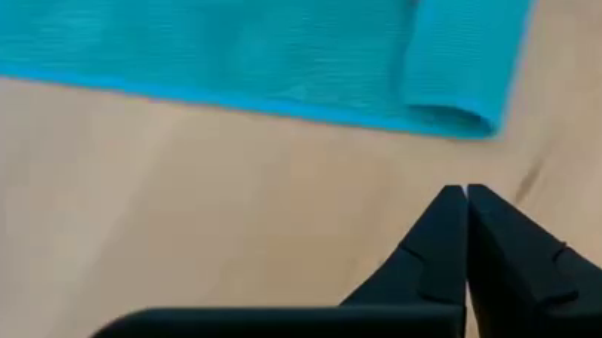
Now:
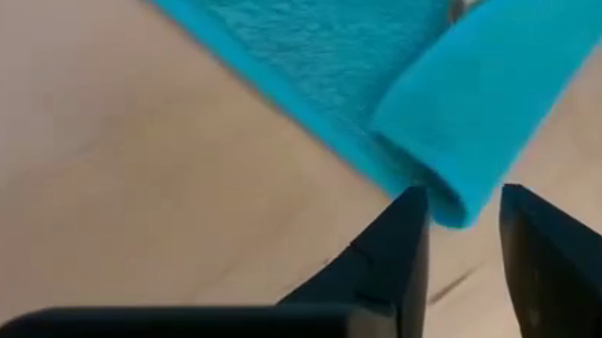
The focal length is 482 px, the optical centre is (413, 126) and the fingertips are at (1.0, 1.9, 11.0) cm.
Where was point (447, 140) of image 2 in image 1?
[459, 81]
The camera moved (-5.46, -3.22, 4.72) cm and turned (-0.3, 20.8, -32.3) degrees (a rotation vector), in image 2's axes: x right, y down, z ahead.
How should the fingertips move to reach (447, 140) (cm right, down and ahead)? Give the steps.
Match in image 1: (459, 81)
Lens distortion: small
With the camera's turn undone = (459, 81) rotated by (0.3, -20.8, 32.3) degrees = (309, 61)
Shift in x = 309 - 447 = -138 px
Pixels from centre = 309 - 413 = -104 px
Depth = (focal length × move right - pixels from centre × move ahead) / shift = (482 × (-5.46) - (-104) × 4.72) / (-138) = (-2631.72 - (-490.88)) / (-138) = -2140.84 / (-138) = 15.5 cm
Right of the camera = (x - centre x) × depth / focal length = (447 - 413) × 15.5 / 482 = 1.1 cm
Down from the camera = (y - centre y) × depth / focal length = (140 - 126) × 15.5 / 482 = 0.5 cm
From the fingertips = (right, down, depth) - fingertips = (1.1, 0.5, 15.5) - (1.0, 1.9, 11.0) = (0.1, -1.4, 4.5) cm
Is that point where the fingertips would close? no
